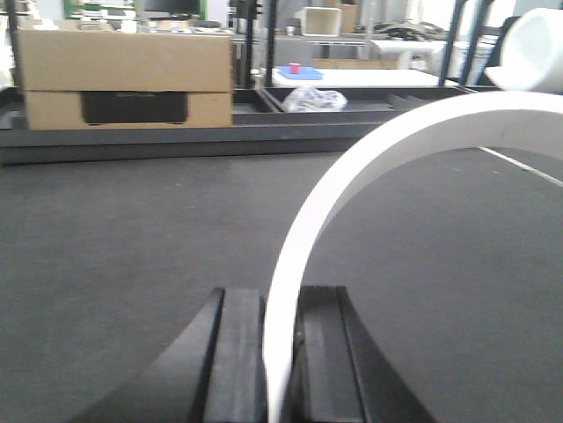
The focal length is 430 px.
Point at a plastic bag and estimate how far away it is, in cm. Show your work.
Location: (305, 99)
Endpoints: (285, 99), (345, 98)
Apparent size = √((345 - 285)² + (99 - 98)²) = 60 px
Actual size ≈ 19.7 cm
Distance = focal length × actual size / apparent size = 430 × 19.7 / 60 = 141.2 cm
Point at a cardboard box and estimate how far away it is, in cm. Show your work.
Location: (89, 78)
Endpoints: (22, 78), (230, 78)
Apparent size = 230 - 22 = 208 px
Actual size ≈ 46.9 cm
Distance = focal length × actual size / apparent size = 430 × 46.9 / 208 = 97.0 cm
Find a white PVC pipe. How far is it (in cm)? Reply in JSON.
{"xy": [524, 121], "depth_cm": 16.7}
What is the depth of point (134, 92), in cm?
106.6
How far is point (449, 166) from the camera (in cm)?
109.7
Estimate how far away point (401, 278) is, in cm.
65.8
